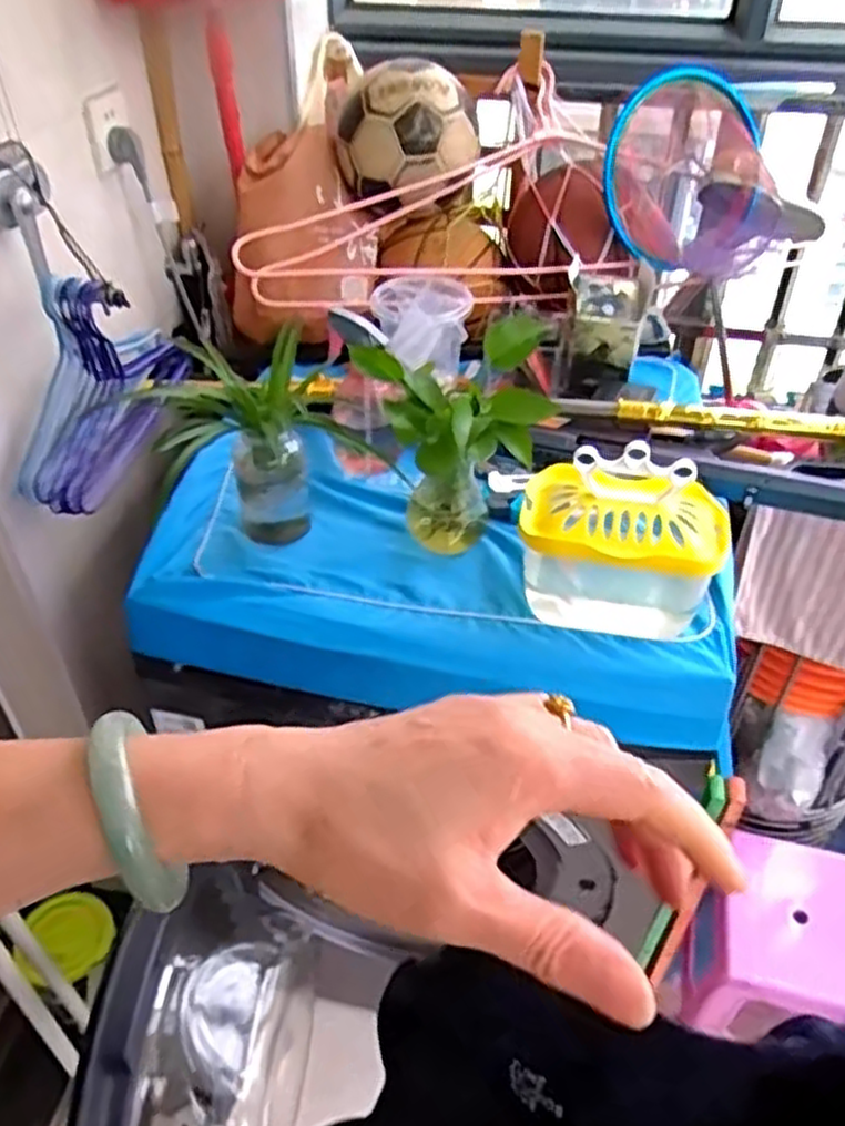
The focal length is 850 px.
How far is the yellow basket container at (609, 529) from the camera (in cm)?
78.5
